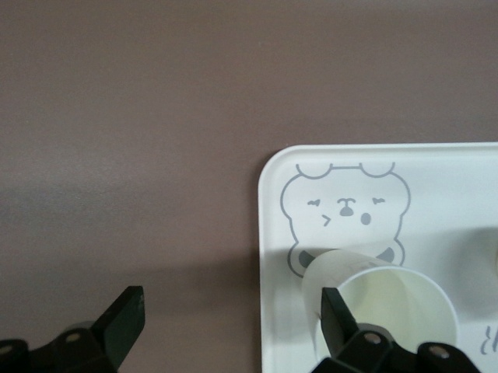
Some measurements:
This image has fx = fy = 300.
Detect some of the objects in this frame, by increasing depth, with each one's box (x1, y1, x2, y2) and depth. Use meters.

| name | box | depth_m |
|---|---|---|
| white cup | [302, 249, 458, 360] | 0.192 |
| white tray | [259, 143, 498, 373] | 0.239 |

